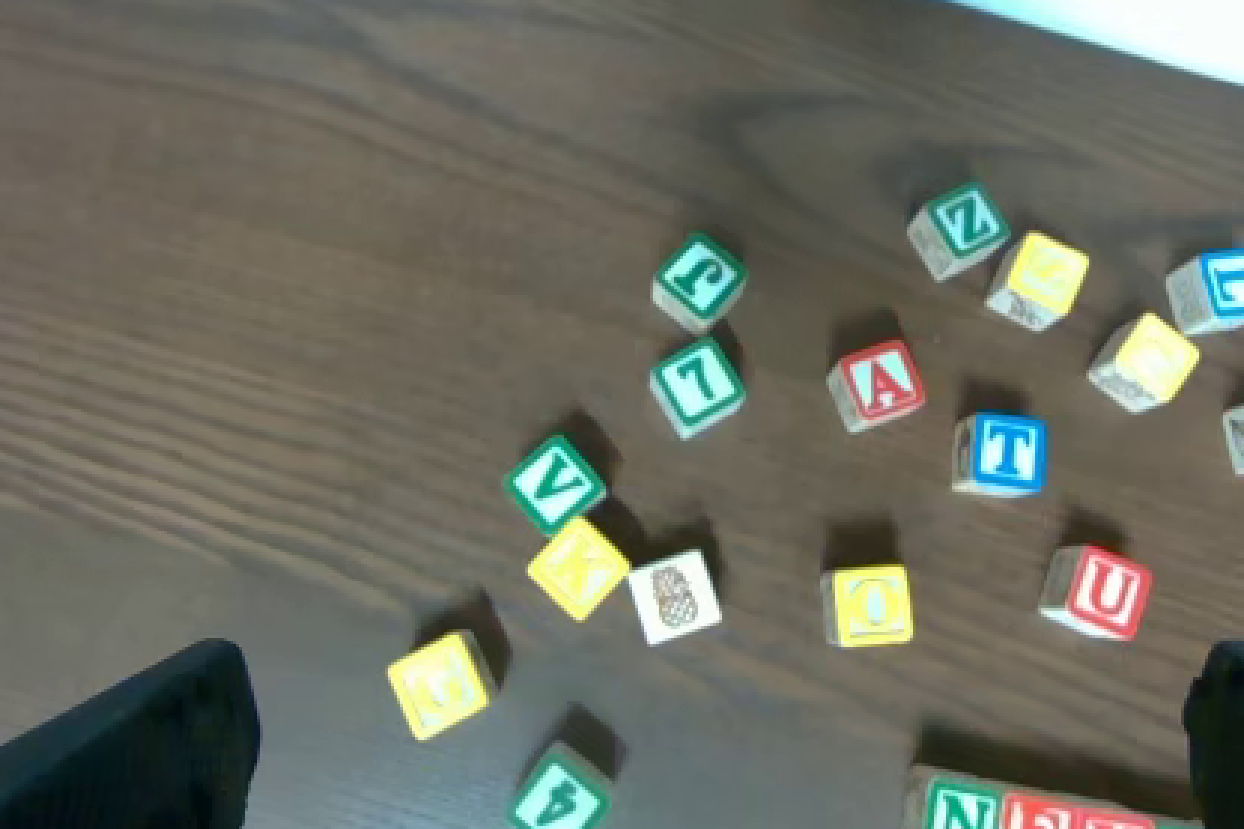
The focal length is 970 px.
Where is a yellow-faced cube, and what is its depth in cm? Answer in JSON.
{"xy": [863, 591], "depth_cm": 38.8}
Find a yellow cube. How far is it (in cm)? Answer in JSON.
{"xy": [577, 568], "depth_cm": 38.2}
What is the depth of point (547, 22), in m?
0.472
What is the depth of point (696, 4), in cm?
48.0
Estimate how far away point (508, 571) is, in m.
0.408
